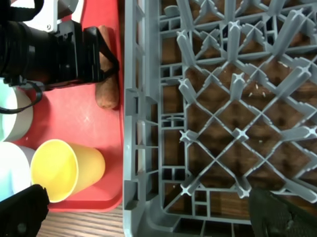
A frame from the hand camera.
lateral offset of the dishwasher rack at (234,99) from the gripper fingers?
Options: left by 110 millimetres | right by 110 millimetres
Answer:
right by 110 millimetres
What distance along the pointing axis separates the jaws from the dishwasher rack at (234,99)?
Options: 360 millimetres | 184 millimetres | 94 millimetres
Answer:
184 millimetres
